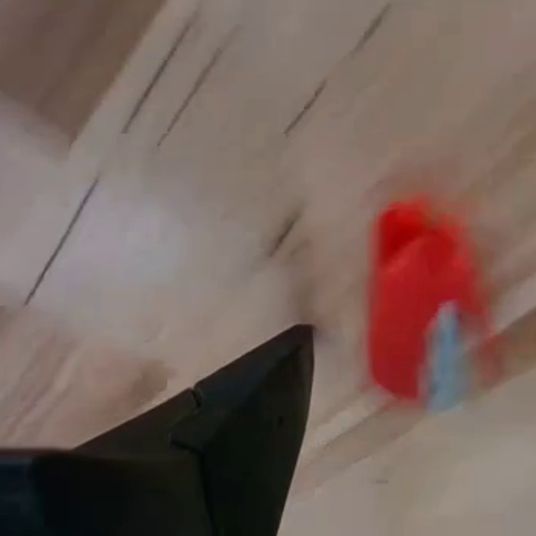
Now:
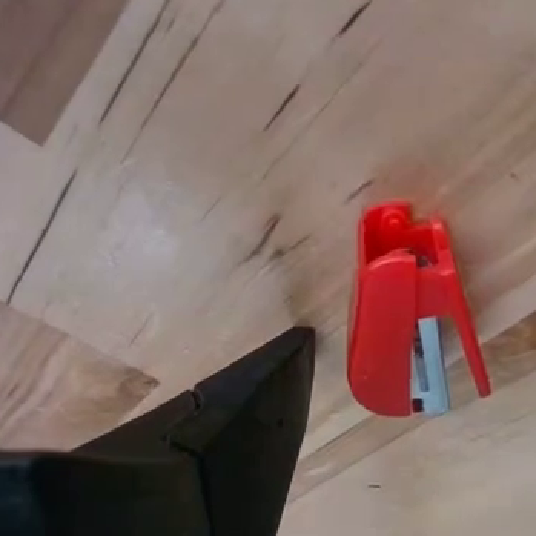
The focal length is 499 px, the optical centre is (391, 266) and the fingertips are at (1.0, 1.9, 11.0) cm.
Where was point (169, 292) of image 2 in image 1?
[186, 291]
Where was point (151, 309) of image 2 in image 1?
[167, 308]
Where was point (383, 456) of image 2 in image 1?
[389, 451]
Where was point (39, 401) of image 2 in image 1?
[54, 399]
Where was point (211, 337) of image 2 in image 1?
[226, 334]
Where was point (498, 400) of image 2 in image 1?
[502, 393]
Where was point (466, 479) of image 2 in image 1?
[469, 473]
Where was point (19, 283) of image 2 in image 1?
[39, 284]
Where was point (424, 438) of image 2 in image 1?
[430, 433]
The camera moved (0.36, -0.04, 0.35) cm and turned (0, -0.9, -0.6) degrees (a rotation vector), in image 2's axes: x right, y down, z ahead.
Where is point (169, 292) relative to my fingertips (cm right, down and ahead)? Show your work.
In image 1: (186, 291)
Lens distortion: small
With the camera's turn undone = (186, 291) rotated by (0, 0.9, 0.6) degrees = (195, 289)
Disparity in x = 195 - 169 = 26 px
Pixels from centre = 195 - 391 = -196 px
Depth = (focal length * move right - pixels from centre * move ahead) / disparity = (499 * 0.36 - (-196) * 0.35) / 26 = (179.64 - (-68.6)) / 26 = 248.24 / 26 = 9.5 cm
Right of the camera = (x - centre x) * depth / focal length = (169 - 391) * 9.5 / 499 = -4.2 cm
Down from the camera = (y - centre y) * depth / focal length = (292 - 266) * 9.5 / 499 = 0.5 cm
Offset = (right, down, depth) - fingertips = (-4.2, 0.5, 9.5) - (1.0, 1.9, 11.0) = (-5.2, -1.4, -1.5) cm
Between the fingers? no
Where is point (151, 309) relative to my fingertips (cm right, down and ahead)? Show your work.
In image 1: (167, 308)
Lens distortion: small
With the camera's turn undone = (167, 308) rotated by (0, 0.9, 0.6) degrees = (176, 305)
Disparity in x = 176 - 151 = 25 px
Pixels from centre = 176 - 391 = -215 px
Depth = (focal length * move right - pixels from centre * move ahead) / disparity = (499 * 0.36 - (-215) * 0.35) / 25 = (179.64 - (-75.25)) / 25 = 254.89 / 25 = 10.2 cm
Right of the camera = (x - centre x) * depth / focal length = (151 - 391) * 10.2 / 499 = -4.9 cm
Down from the camera = (y - centre y) * depth / focal length = (309 - 266) * 10.2 / 499 = 0.9 cm
Offset = (right, down, depth) - fingertips = (-4.9, 0.9, 10.2) - (1.0, 1.9, 11.0) = (-5.9, -1.0, -0.8) cm
Between the fingers? no
